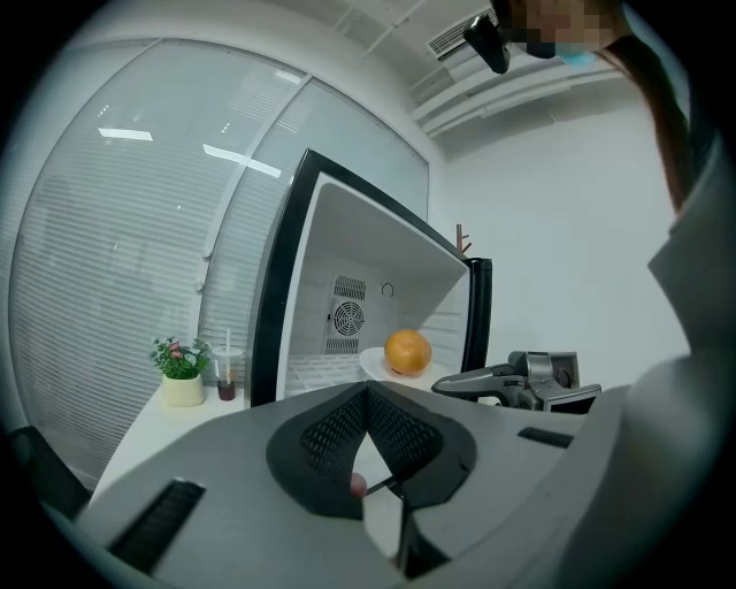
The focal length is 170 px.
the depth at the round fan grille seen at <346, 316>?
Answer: About 0.403 m
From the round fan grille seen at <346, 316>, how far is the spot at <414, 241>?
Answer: About 0.229 m
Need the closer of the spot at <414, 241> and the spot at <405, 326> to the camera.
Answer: The spot at <414, 241>
